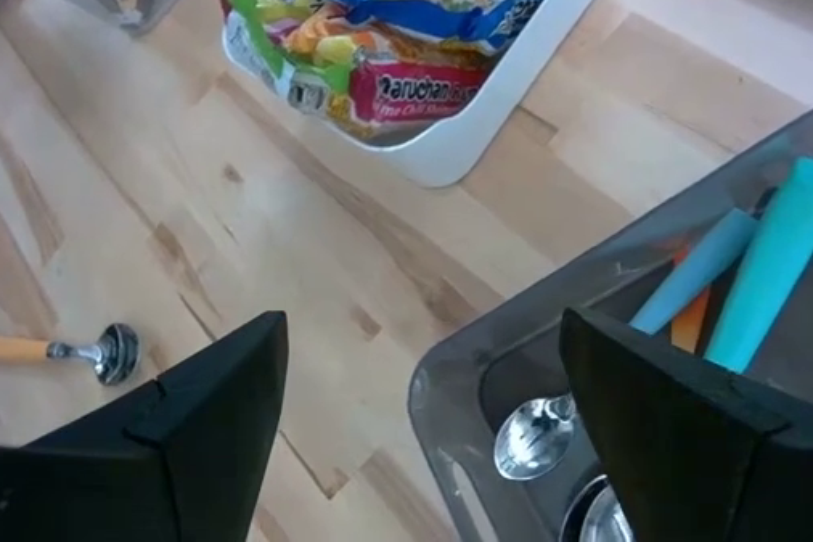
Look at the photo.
For the TCP to reach the teal handle @ column 804, row 203, what translation is needed in the TCP frame? Answer in a sentence.
0.143 m right, 0.005 m up and 0.089 m forward to get there.

